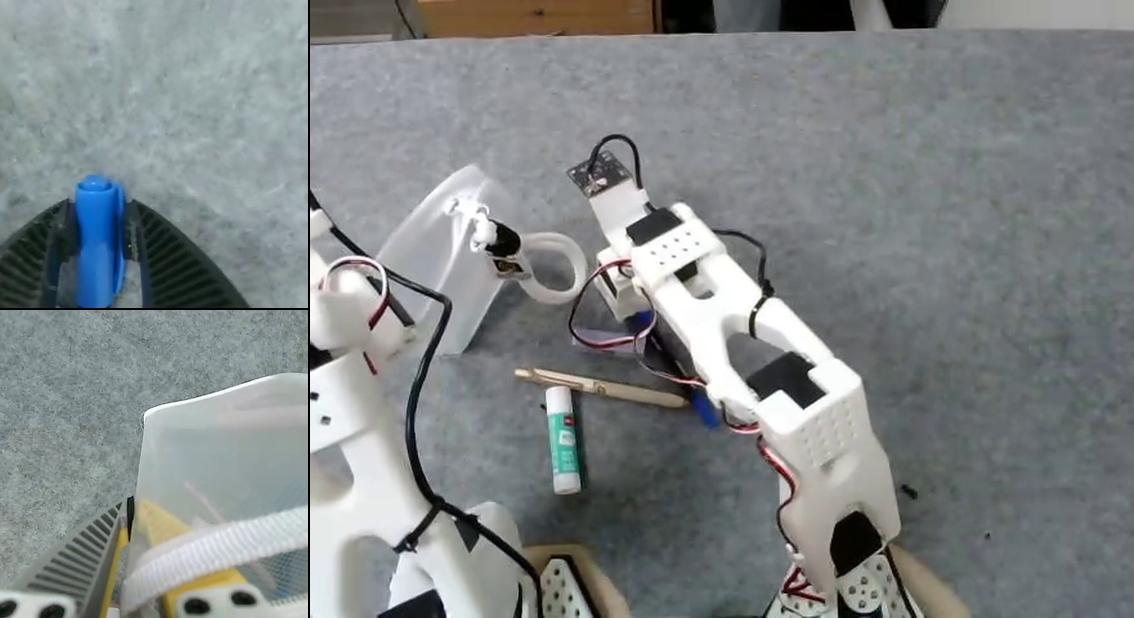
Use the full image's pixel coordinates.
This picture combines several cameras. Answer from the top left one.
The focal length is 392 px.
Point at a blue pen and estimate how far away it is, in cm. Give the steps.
Pixel: (99, 240)
Endpoints: (76, 275), (123, 275)
Size in pixels = 123 - 76 = 47 px
Real size ≈ 1.5 cm
Depth = focal length × real size / size in pixels = 392 × 1.5 / 47 = 12.5 cm
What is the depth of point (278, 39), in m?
0.107
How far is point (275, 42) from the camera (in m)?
0.107
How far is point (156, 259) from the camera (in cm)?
10.0
